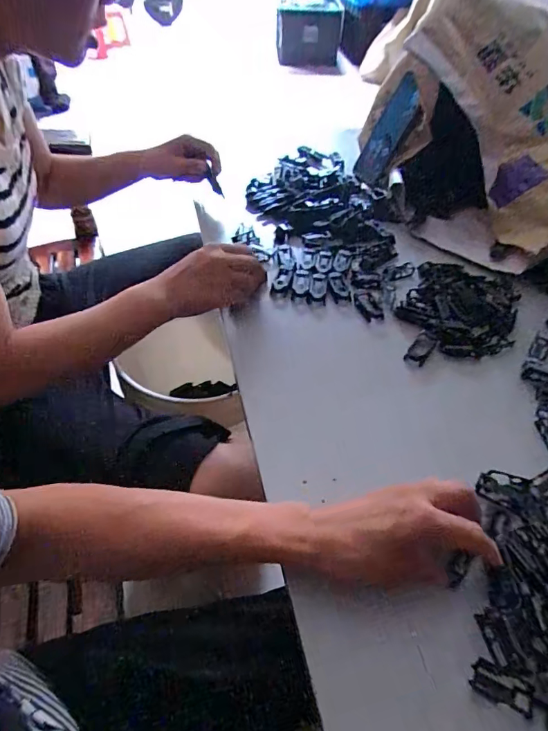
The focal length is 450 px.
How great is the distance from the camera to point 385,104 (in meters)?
0.77

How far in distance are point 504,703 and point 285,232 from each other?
0.58 meters

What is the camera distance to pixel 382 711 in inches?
12.13

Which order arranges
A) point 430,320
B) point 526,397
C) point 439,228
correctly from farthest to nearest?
point 439,228
point 430,320
point 526,397

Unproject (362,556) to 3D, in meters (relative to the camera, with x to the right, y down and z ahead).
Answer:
(0.063, 0.134, 0.314)

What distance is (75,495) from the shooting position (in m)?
0.32

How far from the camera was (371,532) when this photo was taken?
314 millimetres

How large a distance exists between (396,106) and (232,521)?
727mm

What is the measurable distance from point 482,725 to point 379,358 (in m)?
0.33

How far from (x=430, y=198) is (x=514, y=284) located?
0.614 feet

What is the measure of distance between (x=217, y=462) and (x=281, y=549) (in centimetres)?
20.0

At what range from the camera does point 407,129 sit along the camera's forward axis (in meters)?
0.73

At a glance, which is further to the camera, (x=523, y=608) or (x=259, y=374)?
(x=259, y=374)

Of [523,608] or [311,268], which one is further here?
[311,268]

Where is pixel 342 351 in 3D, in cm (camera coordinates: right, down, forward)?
(8.0, -1.7, 52.7)

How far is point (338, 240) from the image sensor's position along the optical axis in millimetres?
641

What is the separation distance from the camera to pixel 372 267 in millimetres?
607

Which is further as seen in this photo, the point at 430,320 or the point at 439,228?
the point at 439,228

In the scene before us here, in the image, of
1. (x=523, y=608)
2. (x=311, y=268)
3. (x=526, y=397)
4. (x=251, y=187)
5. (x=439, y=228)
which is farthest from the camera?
(x=251, y=187)

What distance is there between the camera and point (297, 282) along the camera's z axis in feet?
1.89

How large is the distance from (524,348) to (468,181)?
0.27 m

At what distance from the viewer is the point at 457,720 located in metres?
0.29

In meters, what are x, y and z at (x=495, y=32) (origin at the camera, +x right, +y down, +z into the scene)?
(0.323, -0.486, 0.651)
